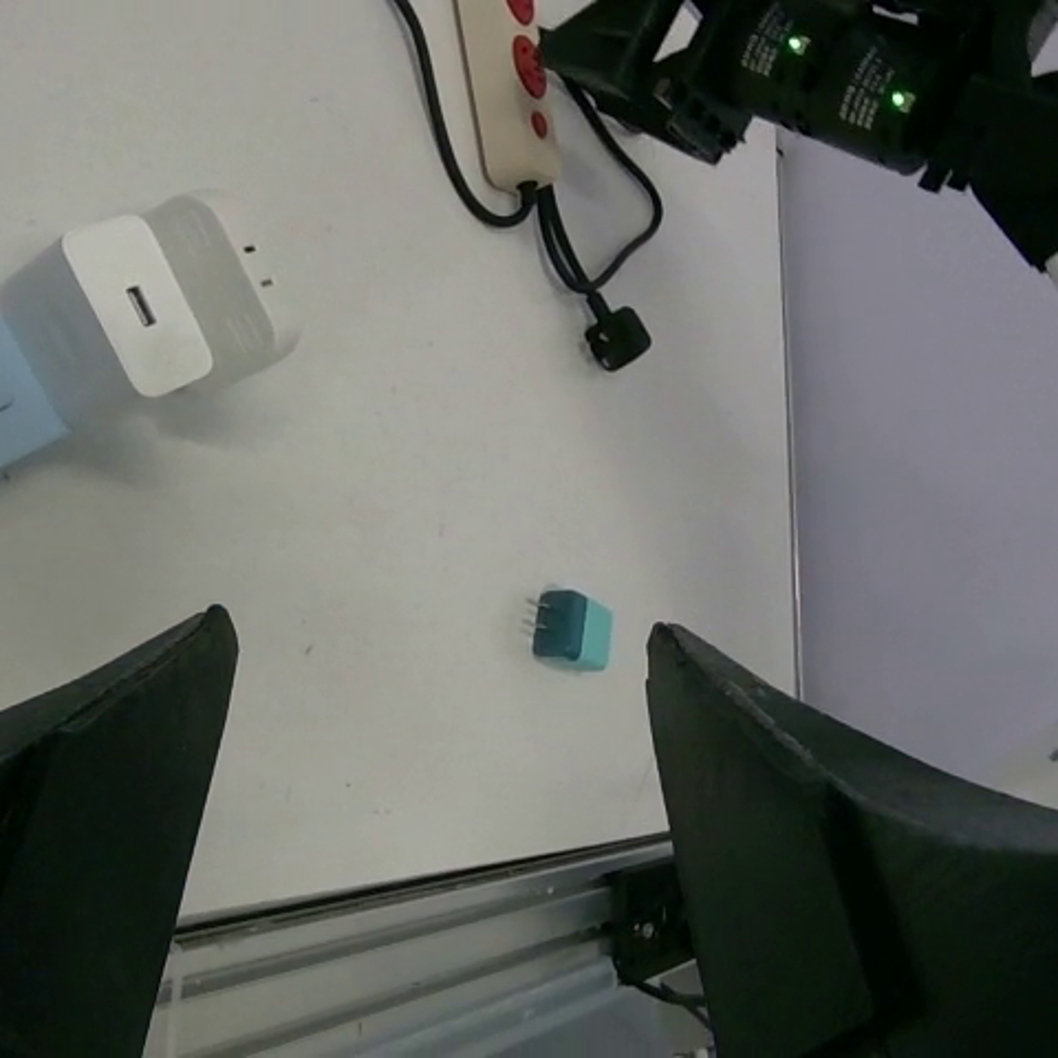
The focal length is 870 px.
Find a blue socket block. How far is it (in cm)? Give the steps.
Location: (571, 622)
Endpoints: (535, 625), (609, 635)
Size in pixels = √((609 − 535)² + (635 − 625)²) = 75 px
Physical size ≈ 4.7 cm
Depth = focal length × physical size ÷ size in pixels = 870 × 4.7 ÷ 75 = 54.5 cm
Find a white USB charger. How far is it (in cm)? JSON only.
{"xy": [146, 307], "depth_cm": 26.8}
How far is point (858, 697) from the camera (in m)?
0.831
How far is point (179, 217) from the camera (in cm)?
28.8
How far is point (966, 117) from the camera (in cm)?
34.3
